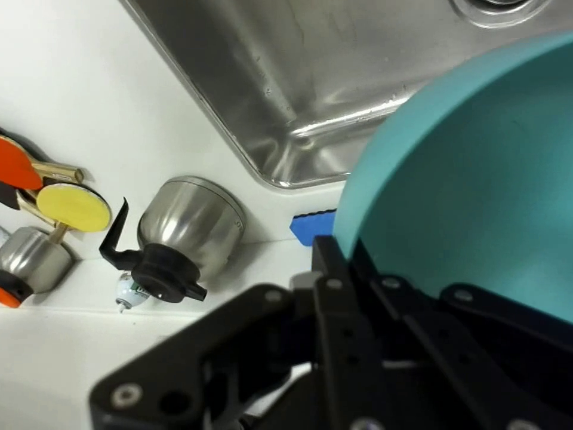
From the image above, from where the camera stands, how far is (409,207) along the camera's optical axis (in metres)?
0.202

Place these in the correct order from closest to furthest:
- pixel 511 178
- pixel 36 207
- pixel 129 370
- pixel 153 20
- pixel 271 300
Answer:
pixel 129 370 < pixel 271 300 < pixel 511 178 < pixel 153 20 < pixel 36 207

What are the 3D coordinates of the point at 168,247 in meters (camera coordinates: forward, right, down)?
(0.740, -0.203, 0.056)

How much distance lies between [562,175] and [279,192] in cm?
54.8

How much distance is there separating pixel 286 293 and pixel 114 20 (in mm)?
592

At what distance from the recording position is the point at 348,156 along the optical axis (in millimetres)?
714

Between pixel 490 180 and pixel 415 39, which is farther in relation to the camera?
pixel 415 39

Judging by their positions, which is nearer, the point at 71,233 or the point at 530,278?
the point at 530,278

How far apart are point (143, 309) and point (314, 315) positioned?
34.97 inches

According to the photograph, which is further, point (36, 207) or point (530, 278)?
point (36, 207)

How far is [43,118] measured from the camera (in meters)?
0.796

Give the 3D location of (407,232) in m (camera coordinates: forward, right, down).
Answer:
(0.206, 0.055, 0.008)

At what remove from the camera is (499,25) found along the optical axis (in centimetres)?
56.8

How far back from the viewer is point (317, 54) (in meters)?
0.679

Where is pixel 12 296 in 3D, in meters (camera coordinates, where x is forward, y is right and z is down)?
(1.124, -0.732, 0.218)

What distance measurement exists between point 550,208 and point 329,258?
12.4 centimetres

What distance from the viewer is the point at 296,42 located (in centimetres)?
67.3

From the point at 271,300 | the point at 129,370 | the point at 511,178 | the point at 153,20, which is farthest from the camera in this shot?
the point at 153,20

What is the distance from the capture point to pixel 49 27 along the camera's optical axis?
629mm

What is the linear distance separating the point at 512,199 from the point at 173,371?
18.1 cm

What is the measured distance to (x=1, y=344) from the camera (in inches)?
46.59

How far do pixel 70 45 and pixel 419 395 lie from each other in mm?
718

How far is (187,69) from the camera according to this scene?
0.633 meters
